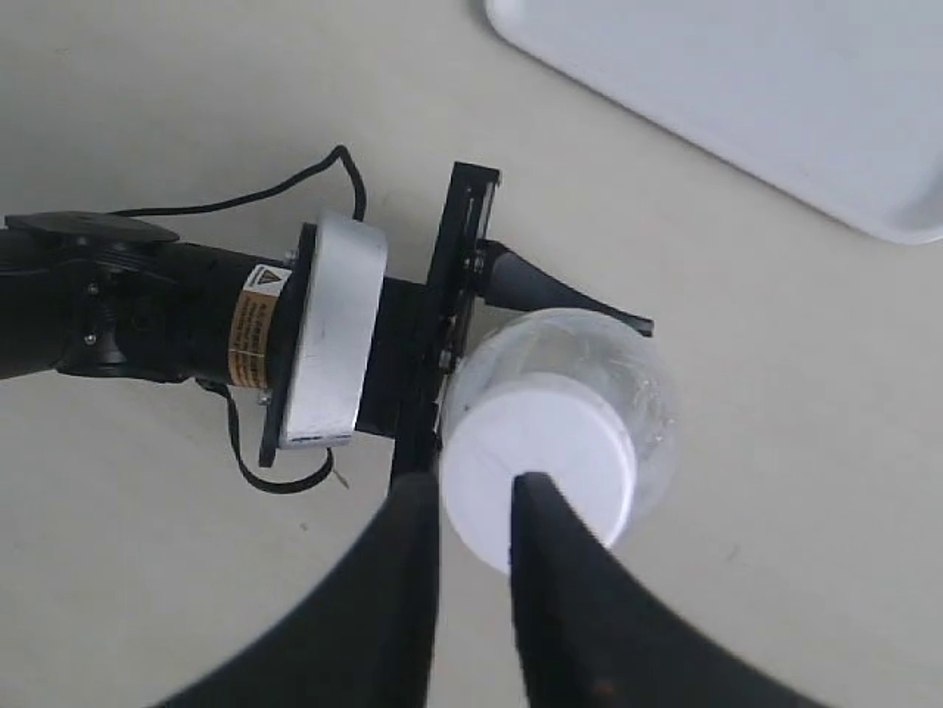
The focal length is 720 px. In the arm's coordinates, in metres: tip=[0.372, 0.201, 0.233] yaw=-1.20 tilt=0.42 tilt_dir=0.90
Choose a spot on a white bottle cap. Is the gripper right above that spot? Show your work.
White bottle cap: at (548, 424)
Where the gripper would land: (509, 486)
Offset right in the image: about 0.007 m
Offset up in the image: about 0.013 m
Image right, in the arm's axes = (cos(yaw), sin(yaw)) = (cos(-1.20), sin(-1.20)) = (0.362, -0.932)
Image up, in the arm's axes = (-sin(yaw), cos(yaw)) = (0.932, 0.362)
Move = offset right * image right + offset up * image up = 0.007 * (0.362, -0.932) + 0.013 * (0.932, 0.362) = (0.015, -0.002) m
Goal = tip + move = (0.372, 0.201) + (0.015, -0.002) = (0.387, 0.199) m
Length of the move = sqrt(0.015^2 + (-0.002)^2) = 0.015 m
Lined up (within 0.02 m)? 0.015 < 0.02, so yes
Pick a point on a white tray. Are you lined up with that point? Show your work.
White tray: at (817, 95)
Where the gripper would land: (509, 486)
Offset right in the image: about 0.113 m
Offset up in the image: about 0.151 m
Image right, in the arm's axes = (cos(yaw), sin(yaw)) = (cos(-1.20), sin(-1.20)) = (0.362, -0.932)
Image up, in the arm's axes = (-sin(yaw), cos(yaw)) = (0.932, 0.362)
Move = offset right * image right + offset up * image up = 0.113 * (0.362, -0.932) + 0.151 * (0.932, 0.362) = (0.182, -0.051) m
Goal = tip + move = (0.372, 0.201) + (0.182, -0.051) = (0.554, 0.150) m
Length of the move = sqrt(0.182^2 + (-0.051)^2) = 0.189 m
Lined up (within 0.02 m)? 0.189 >= 0.02, so no
